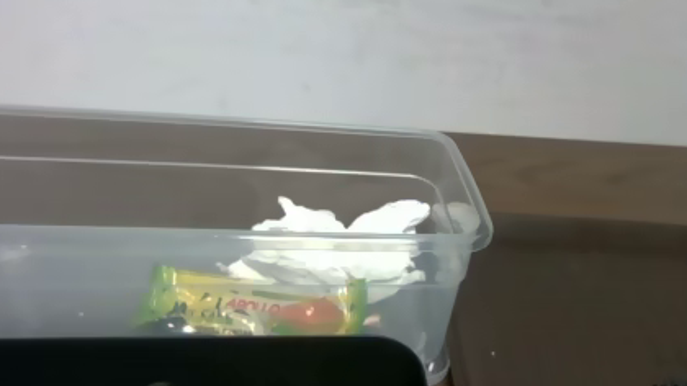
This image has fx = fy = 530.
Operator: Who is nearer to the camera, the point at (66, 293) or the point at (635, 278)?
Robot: Going with the point at (66, 293).
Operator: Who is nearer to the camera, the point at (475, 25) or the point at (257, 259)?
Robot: Going with the point at (257, 259).
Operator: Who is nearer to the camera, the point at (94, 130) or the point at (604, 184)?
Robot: Going with the point at (94, 130).
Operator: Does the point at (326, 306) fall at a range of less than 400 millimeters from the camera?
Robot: yes
